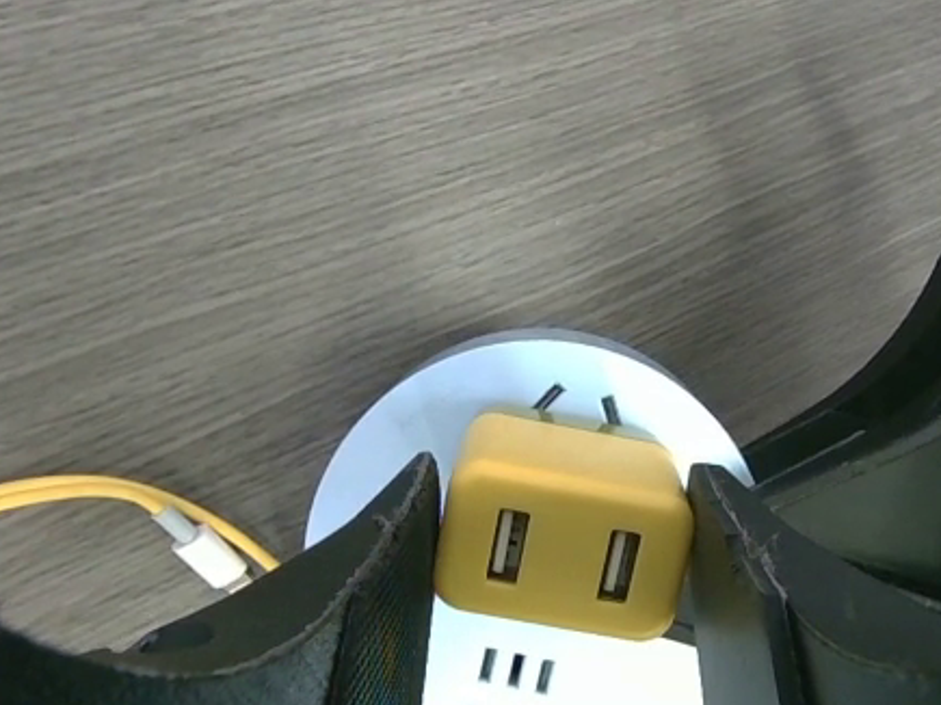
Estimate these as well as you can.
**my fingertips and the yellow plug: how far apart?**
About 1.7 cm.

